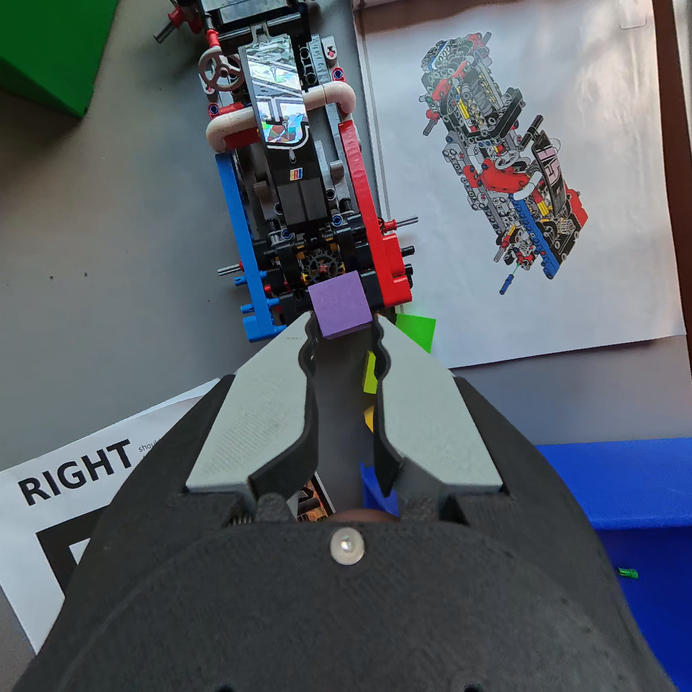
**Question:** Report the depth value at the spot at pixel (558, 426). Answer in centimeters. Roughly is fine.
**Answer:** 21 centimeters

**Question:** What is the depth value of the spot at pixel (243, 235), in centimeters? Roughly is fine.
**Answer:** 16 centimeters

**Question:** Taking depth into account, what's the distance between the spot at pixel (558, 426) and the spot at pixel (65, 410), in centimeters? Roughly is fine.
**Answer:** 36 centimeters

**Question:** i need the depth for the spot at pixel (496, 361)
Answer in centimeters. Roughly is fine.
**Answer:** 21 centimeters

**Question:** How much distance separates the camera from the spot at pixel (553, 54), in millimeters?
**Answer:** 191 millimeters

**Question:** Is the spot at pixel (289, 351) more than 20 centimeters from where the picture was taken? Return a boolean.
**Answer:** false

